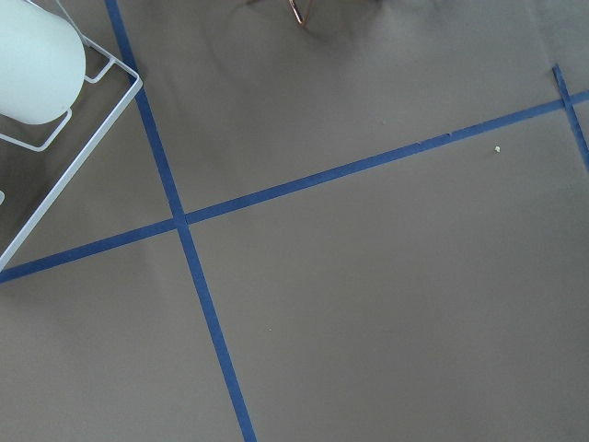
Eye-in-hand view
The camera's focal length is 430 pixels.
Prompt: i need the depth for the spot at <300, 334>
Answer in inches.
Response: 15.1 inches from the camera.

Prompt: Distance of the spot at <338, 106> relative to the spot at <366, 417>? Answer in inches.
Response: Around 11.3 inches, point to point.

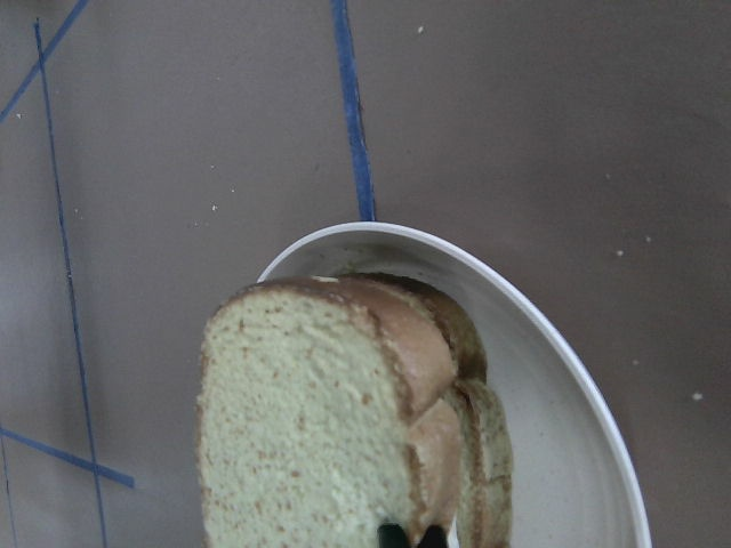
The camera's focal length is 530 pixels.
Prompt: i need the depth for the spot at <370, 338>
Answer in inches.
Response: 5.4 inches from the camera.

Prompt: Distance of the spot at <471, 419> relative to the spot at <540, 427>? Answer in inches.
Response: Around 1.0 inches, point to point.

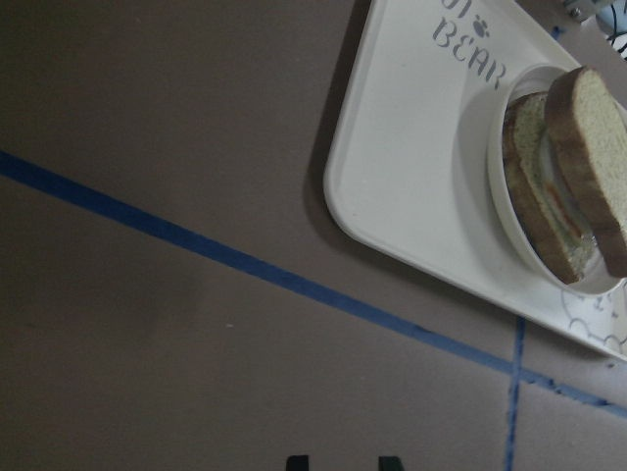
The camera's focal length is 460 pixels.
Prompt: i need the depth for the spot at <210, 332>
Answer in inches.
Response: 8.9 inches from the camera.

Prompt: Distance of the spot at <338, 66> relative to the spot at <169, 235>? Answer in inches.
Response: Around 6.0 inches, point to point.

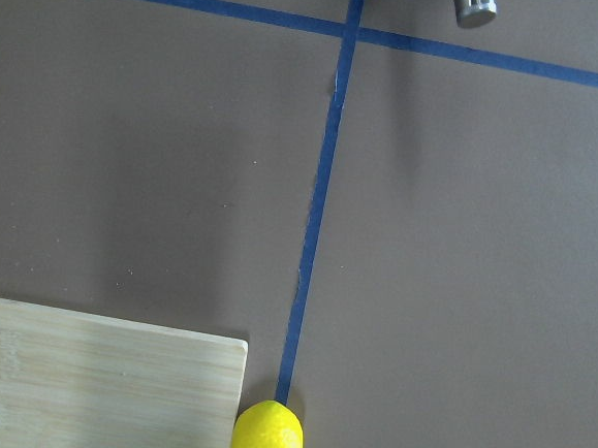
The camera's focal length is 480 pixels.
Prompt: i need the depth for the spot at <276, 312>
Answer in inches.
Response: 14.2 inches from the camera.

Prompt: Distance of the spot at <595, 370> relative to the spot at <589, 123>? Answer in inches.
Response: Around 7.4 inches, point to point.

